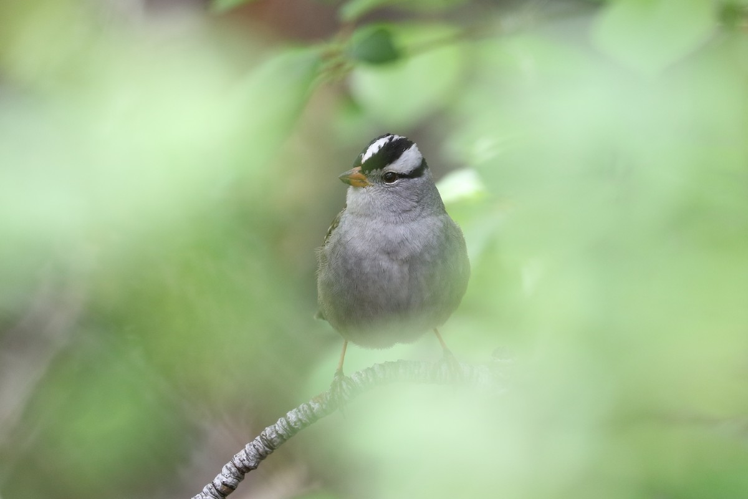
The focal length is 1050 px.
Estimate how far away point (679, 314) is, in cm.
35.9
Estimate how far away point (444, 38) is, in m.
0.479
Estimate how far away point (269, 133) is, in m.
0.416
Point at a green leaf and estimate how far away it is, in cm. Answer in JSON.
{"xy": [411, 77], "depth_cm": 49.8}
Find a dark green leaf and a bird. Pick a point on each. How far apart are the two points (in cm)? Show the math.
Dark green leaf: at (374, 46), depth: about 43.8 cm
Bird: at (390, 252), depth: about 50.7 cm
Difference in the image plane: about 8.7 cm
Depth difference = 50.7 - 43.8 = 6.9 cm
Straight-line distance = sqrt(difference in the image plane^2 + depth difference^2) = sqrt(8.7^2 + 6.9^2) = 11.1 cm
